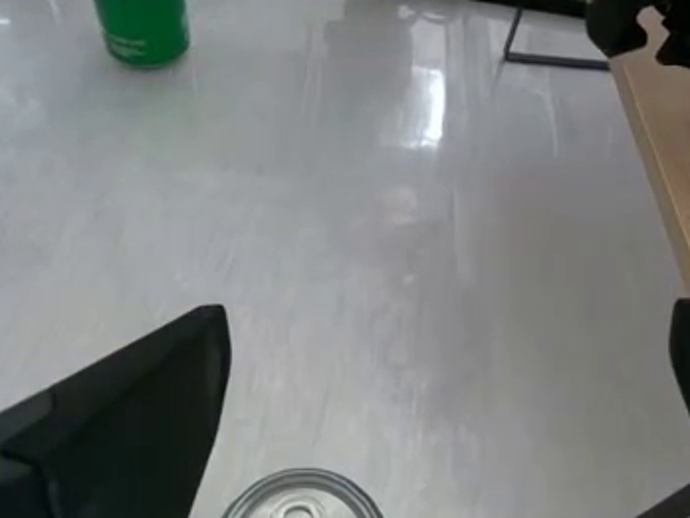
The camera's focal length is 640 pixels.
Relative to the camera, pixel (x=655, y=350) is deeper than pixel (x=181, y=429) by 31.8 cm.
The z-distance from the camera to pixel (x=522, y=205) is 47.0 cm.
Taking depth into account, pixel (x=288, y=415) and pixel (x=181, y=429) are 28.9 cm apart.
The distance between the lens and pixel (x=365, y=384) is 38.5 cm.
